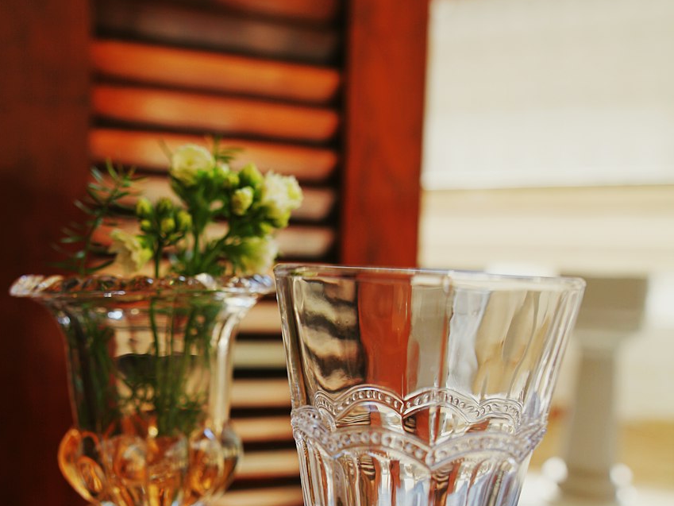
1. Report the depth value at the amber glass vase. Roughly is fine.
Depth: 46 cm.
2. What's the camera's distance to the green foliage sprig? Roughly is fine.
I'd estimate 45 cm.
3. Calculate the distance from the amber glass vase at <149, 428> to the green foliage sprig at <184, 220>. Roughly is fine.
approx 8 cm
4. Estimate depth: the clear glass goblet. Roughly is fine.
Roughly 35 cm from the viewpoint.
5. Could you figure out which of the spot at <109, 295> and the spot at <512, 422> is farther away?
The spot at <109, 295> sits farther back.
6. What's the z-distance of the spot at <490, 360> from the camera? Roughly is fine.
Estimated at 34 cm.
7. How far into the scene is the spot at <440, 446>, counting from the camera? Roughly is fine.
Somewhere near 34 cm.
8. Using depth, how far is the clear glass goblet at <414, 499> from the spot at <512, 422>? Roughly is fine.
Roughly 4 cm in a straight line.
